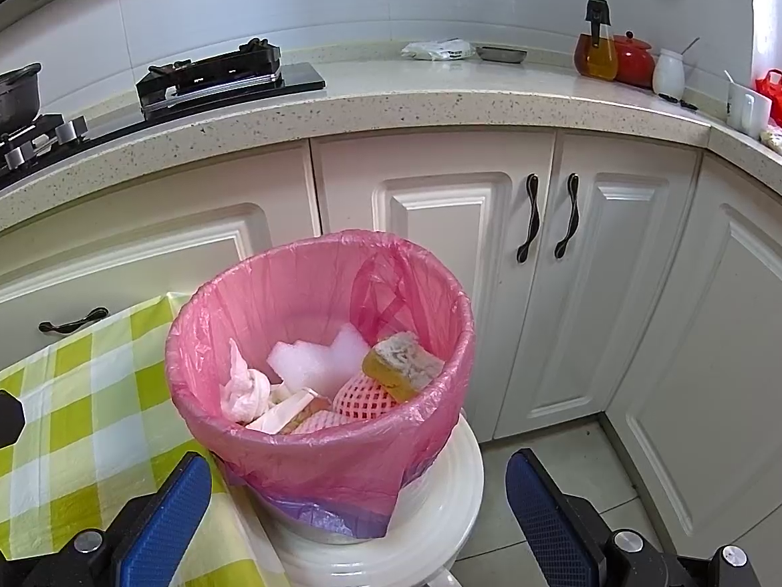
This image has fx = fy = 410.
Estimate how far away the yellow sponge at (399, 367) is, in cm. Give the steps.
Physical size ≈ 4.7 cm
Edge pixels: (381, 386), (420, 345)
Size in pixels = √((420 − 381)² + (386 − 345)²) = 57 px
Depth = focal length × physical size / size in pixels = 410 × 4.7 / 57 = 33.8 cm
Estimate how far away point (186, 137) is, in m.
0.333
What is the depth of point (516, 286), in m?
0.567
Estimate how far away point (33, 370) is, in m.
0.395
